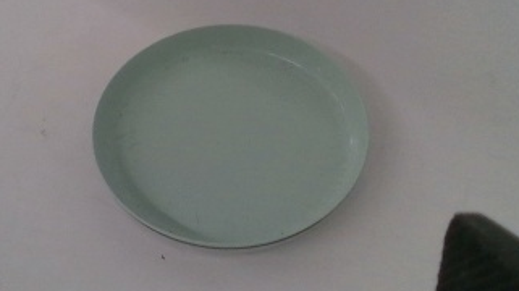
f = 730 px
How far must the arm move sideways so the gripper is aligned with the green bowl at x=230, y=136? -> Right: 1.1 in
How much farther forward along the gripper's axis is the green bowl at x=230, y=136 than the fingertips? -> 14.5 in
